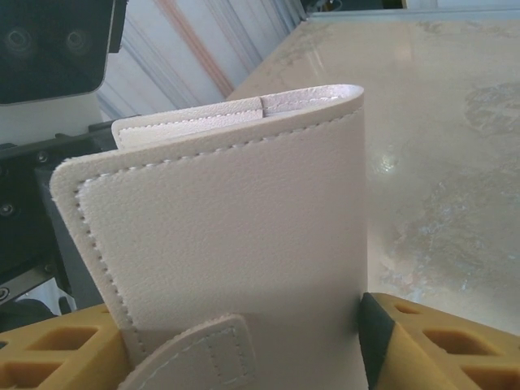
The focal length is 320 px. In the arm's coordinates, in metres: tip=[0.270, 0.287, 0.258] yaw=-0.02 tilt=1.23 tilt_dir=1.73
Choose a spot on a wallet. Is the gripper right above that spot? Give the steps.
Wallet: pixel (217, 229)
Going straight down, the gripper lands at: (260, 308)
Error right in the picture ≈ 0.010 m (as if seen from straight overhead; perspective puts the point's pixel left of the landing spot)
Error up in the picture ≈ 0.000 m
Picture right, in the arm's axes = (cos(yaw), sin(yaw)) = (cos(-0.02), sin(-0.02)) = (1.000, -0.020)
Picture up, in the arm's axes = (-sin(yaw), cos(yaw)) = (0.020, 1.000)
Move = error right · picture right + error up · picture up = 0.010 · (1.000, -0.020) + 0.000 · (0.020, 1.000) = (0.010, 0.000) m
New position = tip + move = (0.270, 0.287) + (0.010, 0.000) = (0.280, 0.287) m
Distance to move = √(0.010² + 0.000²) = 0.010 m
Lined up (within 0.02 m)? 0.010 < 0.02, so yes
